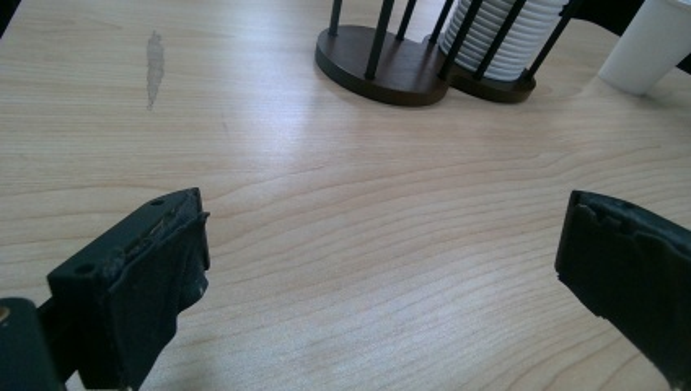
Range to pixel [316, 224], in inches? about 6.1 inches
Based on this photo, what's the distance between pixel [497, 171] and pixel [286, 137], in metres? about 0.130 metres
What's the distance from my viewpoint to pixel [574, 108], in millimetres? about 326 millimetres
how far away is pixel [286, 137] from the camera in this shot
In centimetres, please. about 19.1 centimetres
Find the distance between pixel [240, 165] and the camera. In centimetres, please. about 16.8 centimetres
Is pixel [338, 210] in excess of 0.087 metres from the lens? yes
